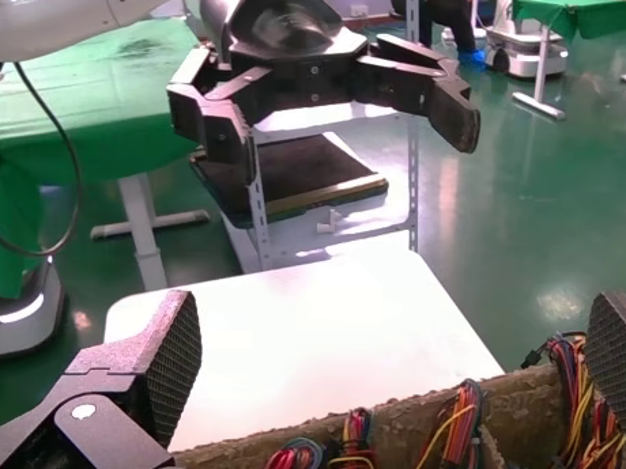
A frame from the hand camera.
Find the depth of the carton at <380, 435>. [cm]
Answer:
44.5 centimeters
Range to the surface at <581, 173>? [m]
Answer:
2.675 meters
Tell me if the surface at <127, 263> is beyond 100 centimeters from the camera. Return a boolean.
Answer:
true
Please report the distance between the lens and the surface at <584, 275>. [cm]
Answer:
200.0 centimeters
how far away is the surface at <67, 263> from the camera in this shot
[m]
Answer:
2.385 meters
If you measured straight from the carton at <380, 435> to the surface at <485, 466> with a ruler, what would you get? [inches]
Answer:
3.2 inches
